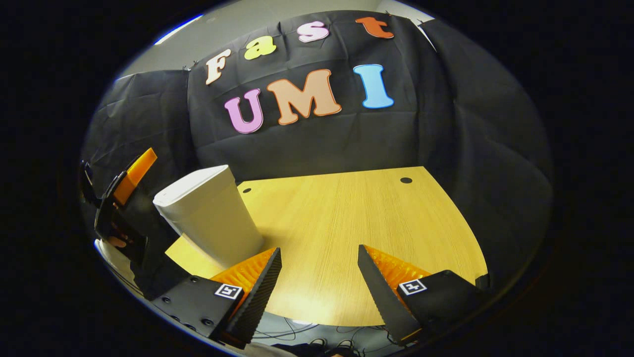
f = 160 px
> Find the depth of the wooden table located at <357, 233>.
42.7 centimetres.
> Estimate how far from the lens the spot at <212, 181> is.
27.9 centimetres.
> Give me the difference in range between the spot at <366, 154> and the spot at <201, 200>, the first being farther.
58.6 centimetres.
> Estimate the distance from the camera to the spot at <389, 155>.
80.9 centimetres.
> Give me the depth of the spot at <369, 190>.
62.8 centimetres.
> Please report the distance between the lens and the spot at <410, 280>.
8.0 centimetres.
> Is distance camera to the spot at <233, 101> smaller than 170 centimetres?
Yes.
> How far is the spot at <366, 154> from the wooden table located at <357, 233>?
58.0 centimetres.
